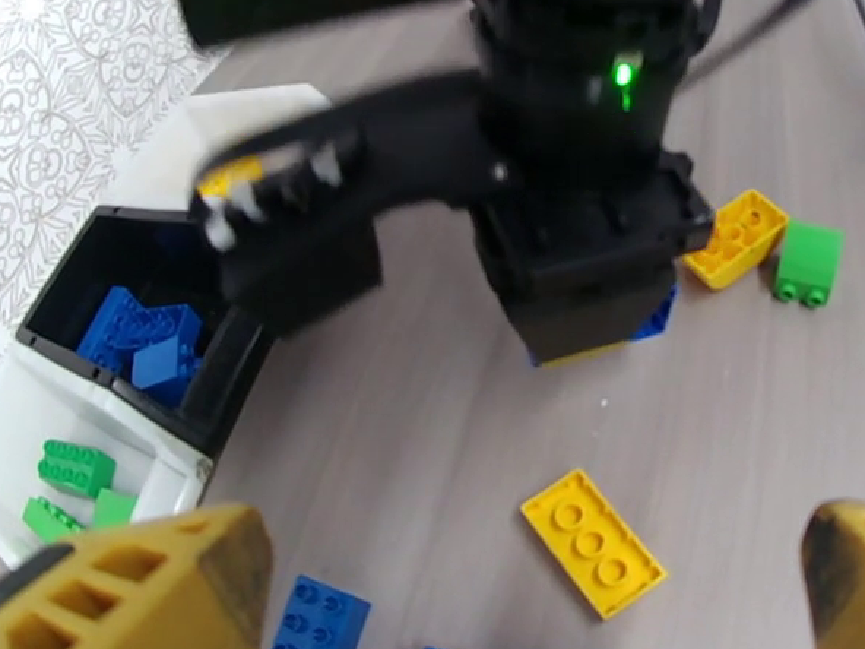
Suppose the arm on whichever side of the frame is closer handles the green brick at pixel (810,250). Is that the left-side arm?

No

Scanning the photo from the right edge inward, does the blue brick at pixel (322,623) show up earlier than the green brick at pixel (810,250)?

No

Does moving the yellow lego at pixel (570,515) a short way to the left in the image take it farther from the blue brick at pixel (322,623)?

No

